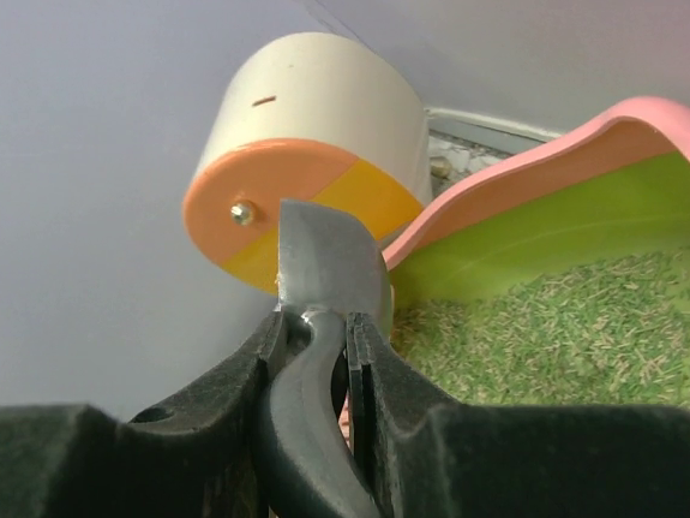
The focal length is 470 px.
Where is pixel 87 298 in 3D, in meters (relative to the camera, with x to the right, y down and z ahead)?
(-0.372, 0.057, 0.670)

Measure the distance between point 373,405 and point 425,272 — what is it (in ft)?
1.200

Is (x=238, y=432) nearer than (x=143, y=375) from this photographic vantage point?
Yes

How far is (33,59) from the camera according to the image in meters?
0.541

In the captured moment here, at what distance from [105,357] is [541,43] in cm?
70.4

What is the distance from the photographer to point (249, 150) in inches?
14.83

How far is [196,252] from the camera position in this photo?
701mm

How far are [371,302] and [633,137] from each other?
202 mm

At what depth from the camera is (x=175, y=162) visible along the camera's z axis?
25.28 inches

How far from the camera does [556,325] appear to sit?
366mm

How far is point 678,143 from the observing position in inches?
8.25

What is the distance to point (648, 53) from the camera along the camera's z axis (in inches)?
10.90

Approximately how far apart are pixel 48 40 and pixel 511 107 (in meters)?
0.528

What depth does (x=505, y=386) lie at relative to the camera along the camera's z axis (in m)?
0.375

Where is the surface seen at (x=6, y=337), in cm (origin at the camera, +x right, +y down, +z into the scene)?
(-47.8, 11.0, 65.2)

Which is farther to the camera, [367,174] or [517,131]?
[517,131]

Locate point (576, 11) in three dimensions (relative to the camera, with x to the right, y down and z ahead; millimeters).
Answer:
(139, -148, 282)

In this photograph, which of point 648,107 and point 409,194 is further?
point 409,194

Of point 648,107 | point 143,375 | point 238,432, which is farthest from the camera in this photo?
point 143,375

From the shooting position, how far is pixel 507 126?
523mm

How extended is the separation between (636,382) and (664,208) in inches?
4.71

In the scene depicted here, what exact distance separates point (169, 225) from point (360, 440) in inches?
24.86

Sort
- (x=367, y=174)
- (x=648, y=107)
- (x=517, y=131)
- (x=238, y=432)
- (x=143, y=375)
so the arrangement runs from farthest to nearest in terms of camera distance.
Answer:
(x=143, y=375) → (x=517, y=131) → (x=367, y=174) → (x=648, y=107) → (x=238, y=432)
